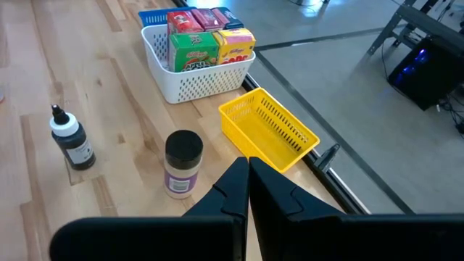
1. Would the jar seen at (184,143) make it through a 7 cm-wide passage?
yes
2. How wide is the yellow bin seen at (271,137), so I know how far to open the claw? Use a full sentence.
The physical width of the yellow bin seen at (271,137) comes out to 11.3 cm.
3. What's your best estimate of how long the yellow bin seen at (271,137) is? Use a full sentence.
The overall length of the yellow bin seen at (271,137) works out to 16.1 cm.
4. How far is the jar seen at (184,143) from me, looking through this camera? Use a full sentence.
Looking through the camera, the jar seen at (184,143) is about 28.1 cm away.
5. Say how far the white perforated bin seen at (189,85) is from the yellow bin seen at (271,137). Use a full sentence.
The straight-line distance between the white perforated bin seen at (189,85) and the yellow bin seen at (271,137) is 18.0 cm.
